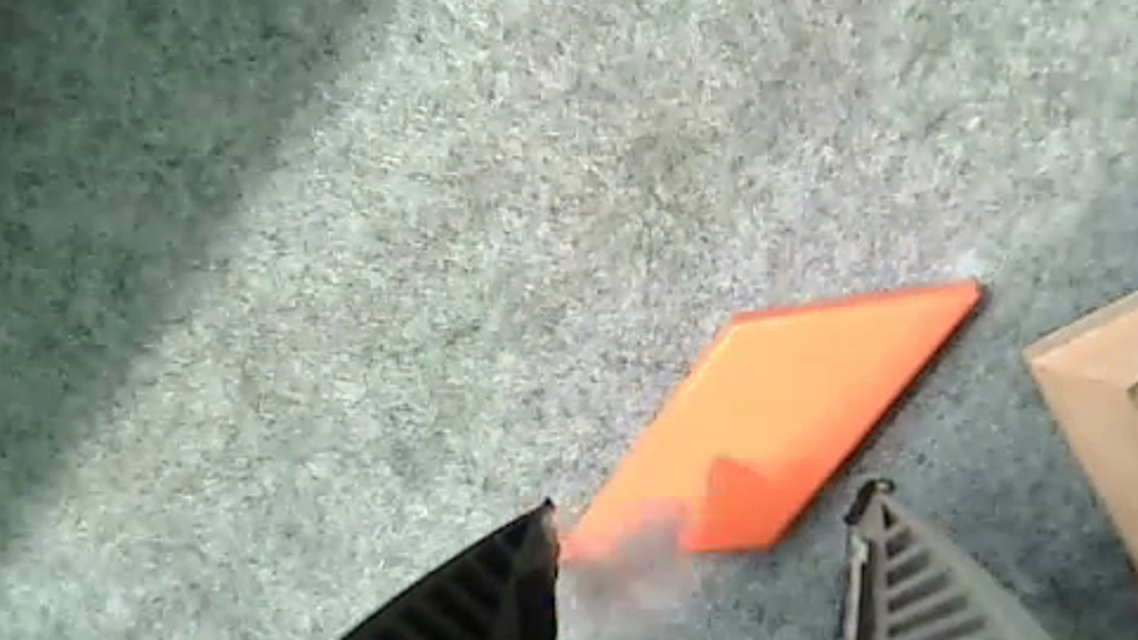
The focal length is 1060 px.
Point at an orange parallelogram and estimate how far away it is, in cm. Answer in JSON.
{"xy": [792, 383], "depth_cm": 15.1}
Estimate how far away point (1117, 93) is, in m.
0.14
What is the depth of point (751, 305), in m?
0.16
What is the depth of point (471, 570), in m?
0.12
